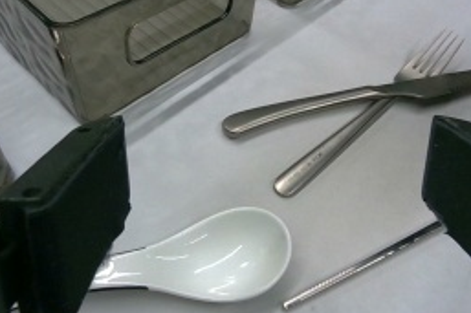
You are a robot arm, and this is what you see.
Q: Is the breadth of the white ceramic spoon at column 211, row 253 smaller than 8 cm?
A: yep
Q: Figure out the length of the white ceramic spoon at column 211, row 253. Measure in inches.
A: It measures roughly 3.0 in.
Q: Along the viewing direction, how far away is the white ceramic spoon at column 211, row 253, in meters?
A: The white ceramic spoon at column 211, row 253 sits about 0.192 m away.
